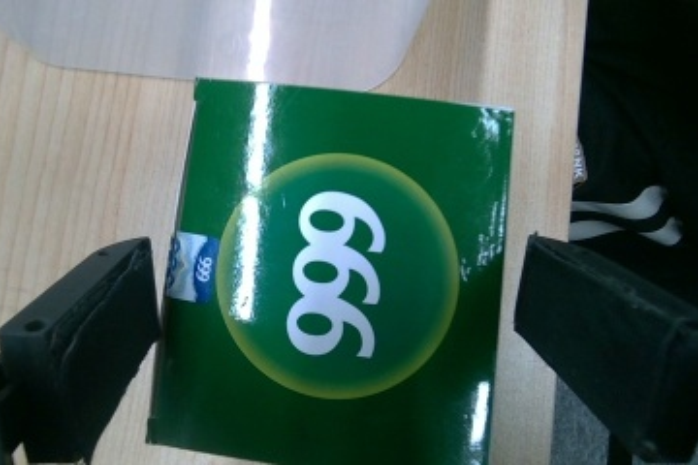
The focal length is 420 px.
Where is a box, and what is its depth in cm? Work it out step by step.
Location: (324, 363)
Opposite edges: (172, 263), (500, 295)
Apparent span = sqrt((500 - 172)^2 + (295 - 263)^2) = 330 px
True span ≈ 7.1 cm
Depth = focal length * true span / apparent span = 420 * 7.1 / 330 = 9.0 cm
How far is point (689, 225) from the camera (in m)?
0.243
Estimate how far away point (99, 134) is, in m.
0.187
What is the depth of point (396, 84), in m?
0.179
